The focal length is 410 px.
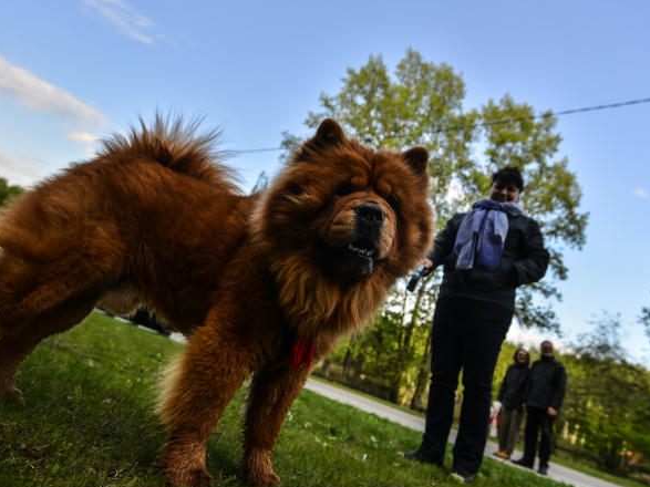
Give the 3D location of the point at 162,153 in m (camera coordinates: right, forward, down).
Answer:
(-1.18, 3.07, -0.66)

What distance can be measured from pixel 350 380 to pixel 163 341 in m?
19.8

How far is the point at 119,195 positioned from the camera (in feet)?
8.66

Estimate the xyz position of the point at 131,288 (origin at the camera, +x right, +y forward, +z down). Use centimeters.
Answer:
(-131, 289, 30)

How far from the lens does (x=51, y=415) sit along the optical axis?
2.50 metres

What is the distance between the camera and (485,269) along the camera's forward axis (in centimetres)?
427

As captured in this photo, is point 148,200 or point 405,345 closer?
point 148,200

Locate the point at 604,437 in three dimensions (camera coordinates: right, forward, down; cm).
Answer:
(1632, 2307, 1132)

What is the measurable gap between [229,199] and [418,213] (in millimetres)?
1313

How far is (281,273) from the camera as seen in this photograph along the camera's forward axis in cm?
240

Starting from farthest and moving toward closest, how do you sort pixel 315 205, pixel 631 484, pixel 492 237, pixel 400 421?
pixel 631 484 > pixel 400 421 > pixel 492 237 > pixel 315 205

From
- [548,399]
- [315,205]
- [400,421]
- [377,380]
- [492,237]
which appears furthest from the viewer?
[377,380]

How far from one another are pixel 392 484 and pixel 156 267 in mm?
2510

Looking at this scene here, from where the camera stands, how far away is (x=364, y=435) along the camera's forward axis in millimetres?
5855

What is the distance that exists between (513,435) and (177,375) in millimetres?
10923

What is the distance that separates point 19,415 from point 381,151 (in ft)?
8.53

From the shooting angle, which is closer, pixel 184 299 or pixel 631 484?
pixel 184 299

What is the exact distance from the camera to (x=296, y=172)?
2.63 meters

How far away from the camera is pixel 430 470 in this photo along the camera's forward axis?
13.9 ft

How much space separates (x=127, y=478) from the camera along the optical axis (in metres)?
1.90

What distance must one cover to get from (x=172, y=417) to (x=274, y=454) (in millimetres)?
1401

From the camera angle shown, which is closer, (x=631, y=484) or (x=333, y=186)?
(x=333, y=186)

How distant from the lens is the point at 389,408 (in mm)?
14900
